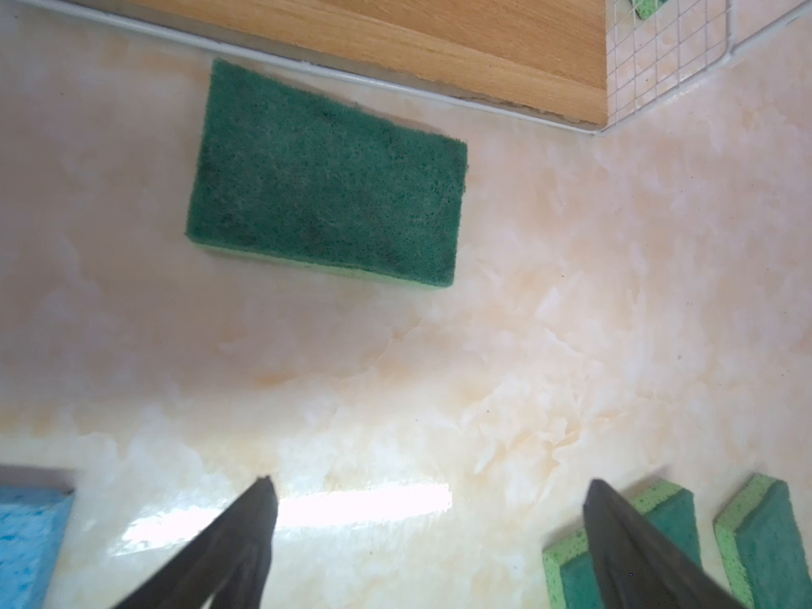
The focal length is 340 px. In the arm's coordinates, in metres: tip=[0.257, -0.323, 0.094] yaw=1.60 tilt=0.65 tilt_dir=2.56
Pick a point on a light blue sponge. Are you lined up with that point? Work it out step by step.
Light blue sponge: pixel (28, 514)
Going straight down, the gripper lands at: (362, 418)
Error right in the image ≈ -0.119 m
Error up in the image ≈ -0.019 m
Image right, in the arm's axes = (cos(yaw), sin(yaw)) = (cos(1.60), sin(1.60)) = (-0.029, 1.000)
Image up, in the arm's axes = (-sin(yaw), cos(yaw)) = (-1.000, -0.029)
Move = error right * image right + error up * image up = -0.119 * (-0.029, 1.000) + (-0.019) * (-1.000, -0.029) = (0.022, -0.118) m
New position = tip + move = (0.257, -0.323) + (0.022, -0.118) = (0.279, -0.441) m
Length of the move = sqrt(0.022^2 + (-0.118)^2) = 0.120 m
Lined up (within 0.02 m)? 0.120 >= 0.02, so no
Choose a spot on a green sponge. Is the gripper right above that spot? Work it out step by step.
Green sponge: pixel (326, 187)
Going straight down, the gripper lands at: (362, 418)
Error right in the image ≈ -0.022 m
Error up in the image ≈ 0.100 m
Image right, in the arm's axes = (cos(yaw), sin(yaw)) = (cos(1.60), sin(1.60)) = (-0.029, 1.000)
Image up, in the arm's axes = (-sin(yaw), cos(yaw)) = (-1.000, -0.029)
Move = error right * image right + error up * image up = -0.022 * (-0.029, 1.000) + 0.100 * (-1.000, -0.029) = (-0.099, -0.025) m
New position = tip + move = (0.257, -0.323) + (-0.099, -0.025) = (0.158, -0.348) m
Length of the move = sqrt((-0.099)^2 + (-0.025)^2) = 0.102 m
Lined up (within 0.02 m)? 0.102 >= 0.02, so no
